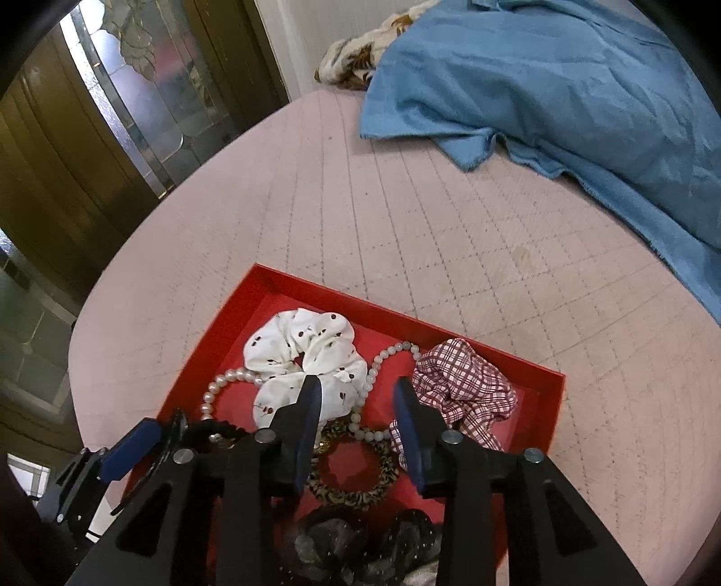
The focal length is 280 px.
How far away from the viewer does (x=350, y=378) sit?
0.160 meters

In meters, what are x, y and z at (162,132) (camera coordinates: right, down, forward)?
(-0.565, -0.520, 0.529)

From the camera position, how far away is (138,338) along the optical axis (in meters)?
0.237

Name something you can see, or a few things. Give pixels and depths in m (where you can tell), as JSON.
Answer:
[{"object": "red tray", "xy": [532, 365], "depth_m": 0.135}, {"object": "leopard-print tie", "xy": [352, 478]}, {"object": "red checked scrunchie", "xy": [469, 383], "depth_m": 0.137}, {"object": "white spotted scrunchie", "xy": [311, 356], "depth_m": 0.162}, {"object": "blue cloth", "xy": [563, 81]}, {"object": "pearl string", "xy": [216, 388]}]

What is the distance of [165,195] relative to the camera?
0.646 m

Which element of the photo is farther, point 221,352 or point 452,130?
point 452,130

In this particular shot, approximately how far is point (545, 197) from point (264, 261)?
0.323 meters

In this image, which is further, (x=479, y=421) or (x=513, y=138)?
(x=513, y=138)

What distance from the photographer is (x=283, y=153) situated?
36.5cm

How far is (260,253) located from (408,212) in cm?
15.2

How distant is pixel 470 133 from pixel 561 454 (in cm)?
35.6

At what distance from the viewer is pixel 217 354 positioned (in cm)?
19.3

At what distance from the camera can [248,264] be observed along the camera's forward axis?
0.840 ft

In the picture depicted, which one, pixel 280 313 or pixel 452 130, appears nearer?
pixel 280 313

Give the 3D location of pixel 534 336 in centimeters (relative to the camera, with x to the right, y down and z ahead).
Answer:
(13.5, 1.9, 17.8)

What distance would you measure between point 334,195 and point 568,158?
1.053ft

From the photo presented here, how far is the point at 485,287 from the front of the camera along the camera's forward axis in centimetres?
20.4

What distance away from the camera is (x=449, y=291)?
0.681 ft
